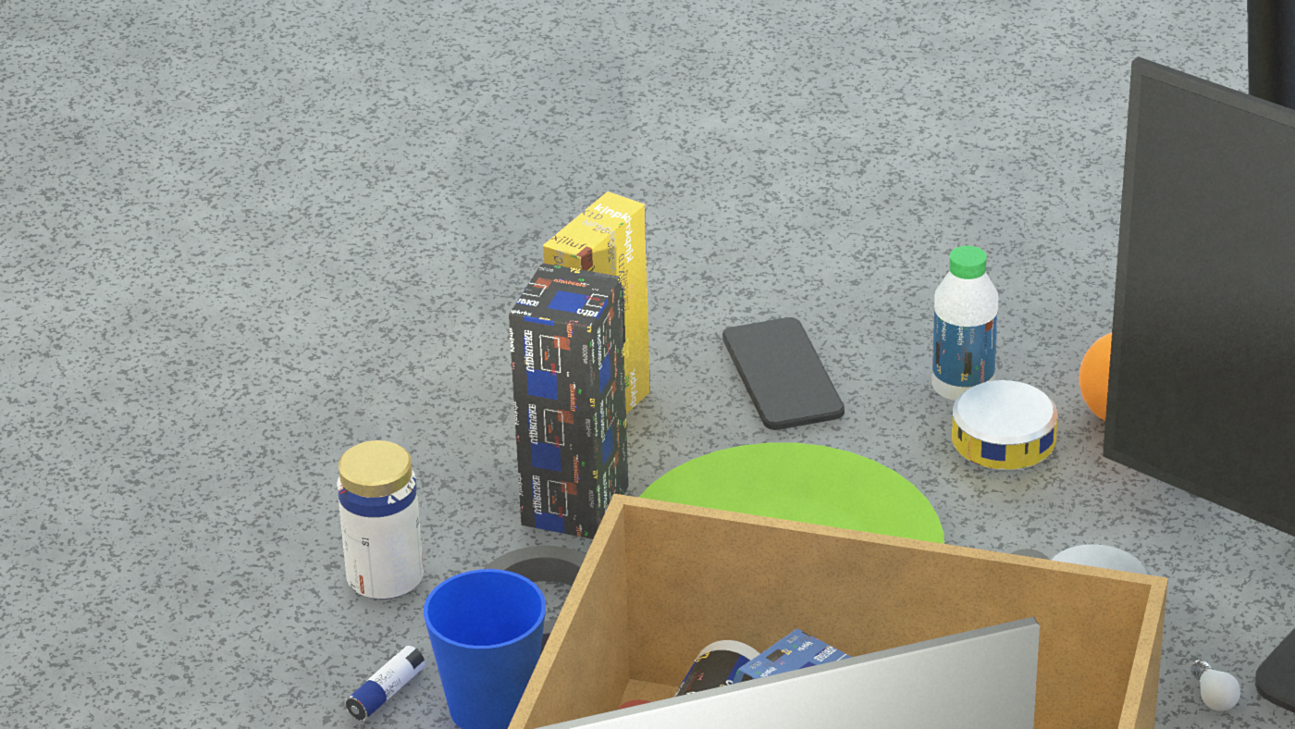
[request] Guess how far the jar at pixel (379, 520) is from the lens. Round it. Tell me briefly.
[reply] About 249 cm from the camera.
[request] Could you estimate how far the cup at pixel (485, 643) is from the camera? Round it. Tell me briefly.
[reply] Maybe 244 cm.
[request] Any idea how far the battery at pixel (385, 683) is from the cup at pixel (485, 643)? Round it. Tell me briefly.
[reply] They're about 8 cm apart.
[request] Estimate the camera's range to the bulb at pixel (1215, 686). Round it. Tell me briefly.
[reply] 240 cm from the camera.
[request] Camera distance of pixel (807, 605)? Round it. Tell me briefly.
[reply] The depth is 237 cm.
